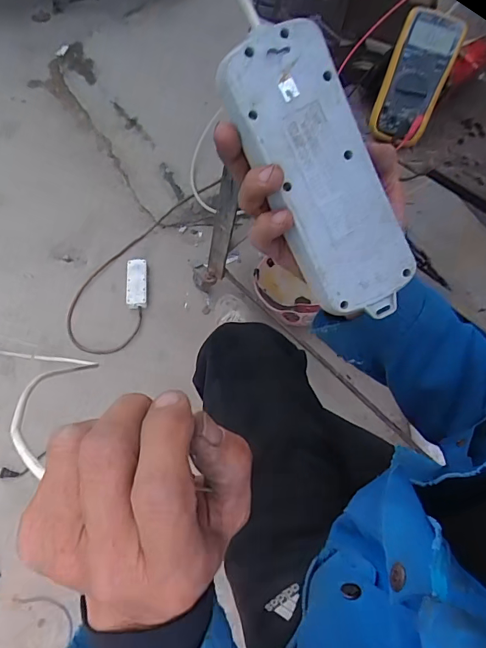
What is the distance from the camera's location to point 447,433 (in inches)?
16.64

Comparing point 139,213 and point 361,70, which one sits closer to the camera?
point 361,70

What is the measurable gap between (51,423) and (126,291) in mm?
442

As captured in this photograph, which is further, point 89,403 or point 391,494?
point 89,403

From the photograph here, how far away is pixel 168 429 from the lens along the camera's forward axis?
6.59 inches

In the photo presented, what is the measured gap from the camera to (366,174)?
11.90 inches

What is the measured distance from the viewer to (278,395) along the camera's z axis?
2.002ft

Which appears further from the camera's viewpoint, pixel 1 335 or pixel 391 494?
pixel 1 335

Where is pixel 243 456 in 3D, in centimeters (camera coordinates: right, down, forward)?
(0.0, 6.1, 20.1)

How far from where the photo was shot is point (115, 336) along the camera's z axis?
1.374 metres

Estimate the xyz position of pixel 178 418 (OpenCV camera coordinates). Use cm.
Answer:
(-2.5, 3.7, 17.3)

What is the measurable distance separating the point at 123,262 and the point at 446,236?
103.3cm

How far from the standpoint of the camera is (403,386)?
41.1 cm

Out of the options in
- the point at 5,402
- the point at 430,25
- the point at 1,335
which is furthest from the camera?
the point at 1,335

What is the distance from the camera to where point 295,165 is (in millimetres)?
294

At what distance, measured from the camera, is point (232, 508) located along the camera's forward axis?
20.9cm

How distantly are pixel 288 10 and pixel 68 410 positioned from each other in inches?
42.53

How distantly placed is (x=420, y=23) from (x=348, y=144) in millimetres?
559

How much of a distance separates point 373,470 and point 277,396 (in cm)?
16.2

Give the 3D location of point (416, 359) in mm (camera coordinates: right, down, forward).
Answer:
(156, 32, 392)

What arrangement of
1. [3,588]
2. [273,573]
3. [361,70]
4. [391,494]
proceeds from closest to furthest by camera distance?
[391,494]
[273,573]
[361,70]
[3,588]

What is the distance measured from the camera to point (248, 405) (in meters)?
0.592

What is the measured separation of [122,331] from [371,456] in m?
0.965
